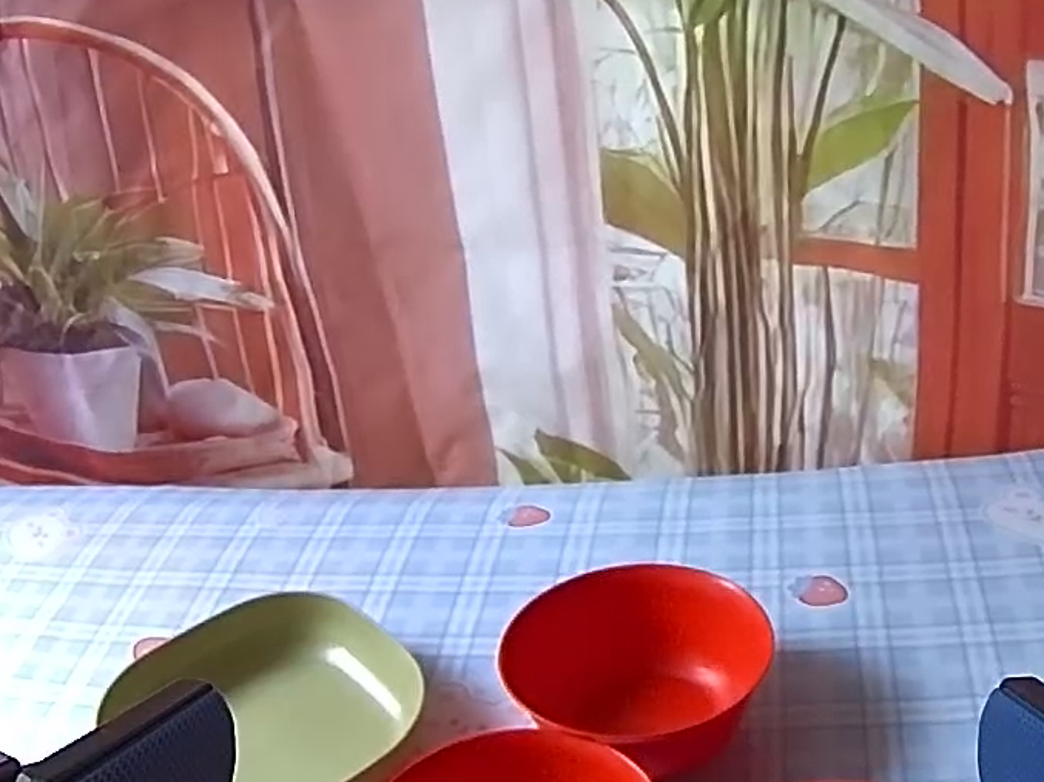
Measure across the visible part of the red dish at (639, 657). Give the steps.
True size: about 11.0 cm
Edge pixels: (529, 602), (744, 704)
Size in the image = sqrt((744 - 529)^2 + (704 - 602)^2) = 238 px
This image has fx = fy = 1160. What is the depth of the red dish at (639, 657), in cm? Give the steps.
Depth = focal length * true size / size in the image = 1160 * 11.0 / 238 = 53.6 cm
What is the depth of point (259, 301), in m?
0.787
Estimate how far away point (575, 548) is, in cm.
65.2
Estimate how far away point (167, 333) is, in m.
0.808
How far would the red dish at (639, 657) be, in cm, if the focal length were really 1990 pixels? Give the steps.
Depth = focal length * true size / size in the image = 1990 * 11.0 / 238 = 92.0 cm
